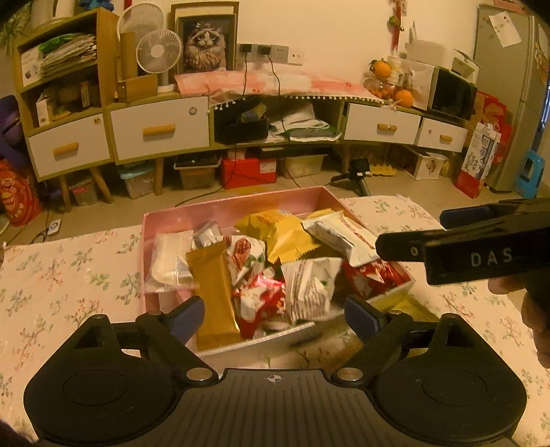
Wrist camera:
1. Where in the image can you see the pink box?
column 220, row 208
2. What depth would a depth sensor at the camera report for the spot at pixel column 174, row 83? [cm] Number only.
85.5
